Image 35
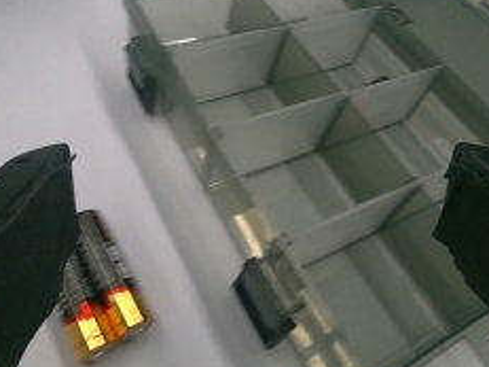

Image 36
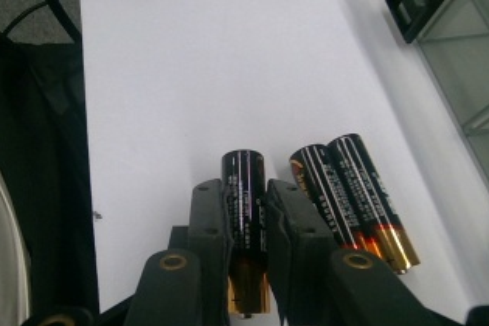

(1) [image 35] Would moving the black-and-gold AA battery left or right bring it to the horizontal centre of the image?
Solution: right
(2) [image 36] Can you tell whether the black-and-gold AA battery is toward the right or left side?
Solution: right
